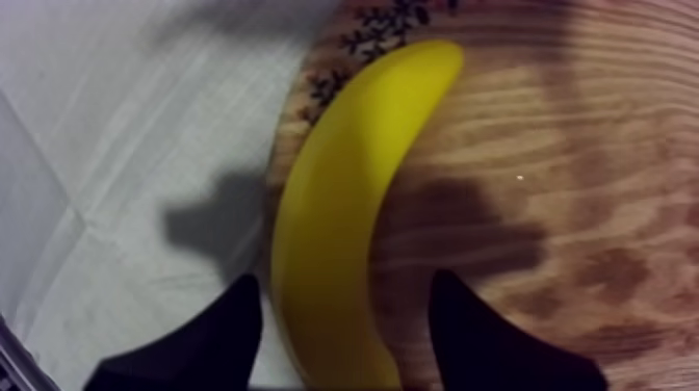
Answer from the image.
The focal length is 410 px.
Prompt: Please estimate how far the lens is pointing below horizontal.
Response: 78°

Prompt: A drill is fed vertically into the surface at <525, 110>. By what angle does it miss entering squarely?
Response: 2°

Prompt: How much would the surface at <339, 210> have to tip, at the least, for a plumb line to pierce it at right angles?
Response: 16°

